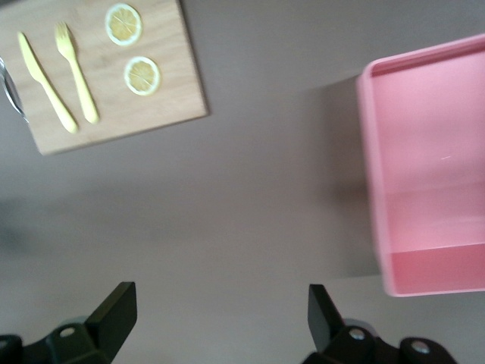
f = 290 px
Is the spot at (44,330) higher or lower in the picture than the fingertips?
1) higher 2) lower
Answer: 2)
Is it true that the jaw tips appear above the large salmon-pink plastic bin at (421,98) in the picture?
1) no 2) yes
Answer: 1)
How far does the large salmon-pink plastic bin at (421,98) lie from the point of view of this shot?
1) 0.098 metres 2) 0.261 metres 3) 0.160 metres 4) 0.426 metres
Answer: 4)
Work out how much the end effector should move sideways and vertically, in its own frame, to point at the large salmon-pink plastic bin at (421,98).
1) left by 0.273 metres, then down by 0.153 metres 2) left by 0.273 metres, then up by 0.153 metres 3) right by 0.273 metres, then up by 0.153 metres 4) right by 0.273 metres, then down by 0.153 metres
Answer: 3)
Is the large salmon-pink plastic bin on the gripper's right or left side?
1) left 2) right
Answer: 2)
